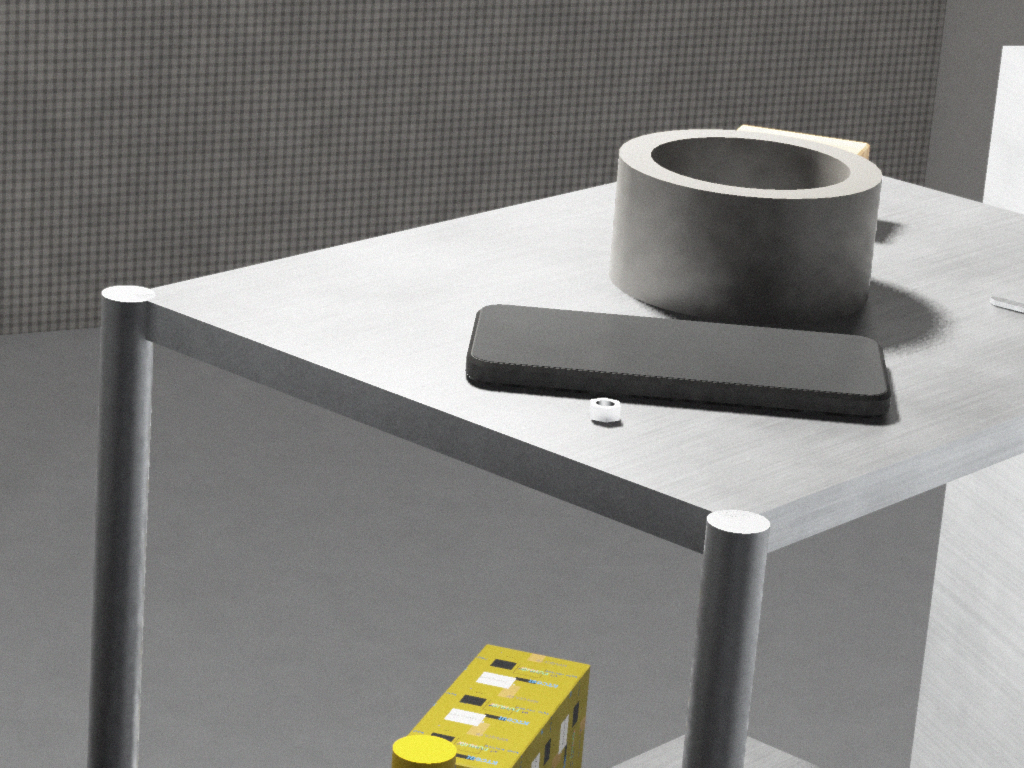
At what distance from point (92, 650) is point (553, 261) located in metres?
0.23

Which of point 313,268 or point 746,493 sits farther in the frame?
point 313,268

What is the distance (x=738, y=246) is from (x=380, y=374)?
156mm

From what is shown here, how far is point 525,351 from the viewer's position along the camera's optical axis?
1029 millimetres

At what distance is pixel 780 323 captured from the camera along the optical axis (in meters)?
1.11

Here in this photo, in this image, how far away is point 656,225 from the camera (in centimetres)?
111.0

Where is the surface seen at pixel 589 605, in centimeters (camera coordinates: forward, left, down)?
(410.8, -10.6, 30.3)

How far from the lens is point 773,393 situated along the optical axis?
1012 millimetres

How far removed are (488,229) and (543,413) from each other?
0.714 ft

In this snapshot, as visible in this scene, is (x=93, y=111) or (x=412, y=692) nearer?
(x=412, y=692)

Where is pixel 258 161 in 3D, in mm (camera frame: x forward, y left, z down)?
(5127, 433, -380)

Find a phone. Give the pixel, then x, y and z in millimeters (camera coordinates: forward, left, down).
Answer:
(678, 361), at (1031, -57, -8)

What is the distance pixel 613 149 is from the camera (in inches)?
214.38

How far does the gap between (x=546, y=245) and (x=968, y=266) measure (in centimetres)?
17.0

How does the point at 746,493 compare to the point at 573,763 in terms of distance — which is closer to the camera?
the point at 746,493

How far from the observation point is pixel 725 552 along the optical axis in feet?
2.98

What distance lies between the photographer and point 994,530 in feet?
6.03

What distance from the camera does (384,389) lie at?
1.01 metres
